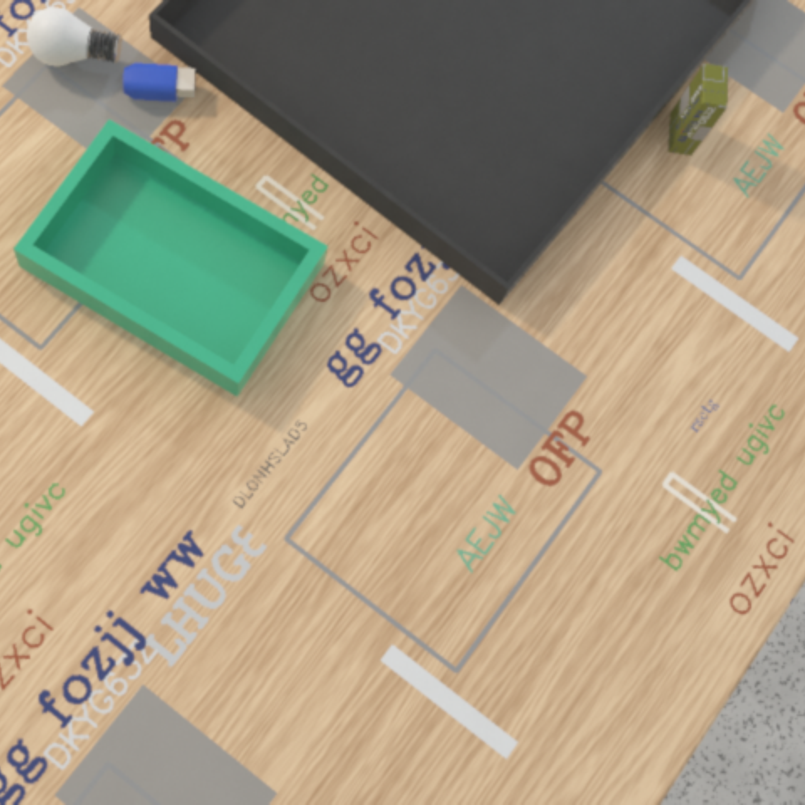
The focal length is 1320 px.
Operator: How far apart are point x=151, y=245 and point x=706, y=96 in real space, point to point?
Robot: 31.3 centimeters
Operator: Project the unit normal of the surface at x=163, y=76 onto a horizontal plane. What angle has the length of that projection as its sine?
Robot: 0 degrees
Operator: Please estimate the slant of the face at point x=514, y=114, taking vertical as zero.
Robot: 90 degrees
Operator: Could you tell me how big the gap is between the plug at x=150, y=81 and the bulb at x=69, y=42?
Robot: 0.5 centimeters
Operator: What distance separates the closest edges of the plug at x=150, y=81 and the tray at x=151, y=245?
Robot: 2.7 centimeters
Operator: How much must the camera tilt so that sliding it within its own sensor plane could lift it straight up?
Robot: 71 degrees
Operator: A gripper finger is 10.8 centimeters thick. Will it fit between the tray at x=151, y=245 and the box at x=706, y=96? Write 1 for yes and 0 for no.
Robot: 1
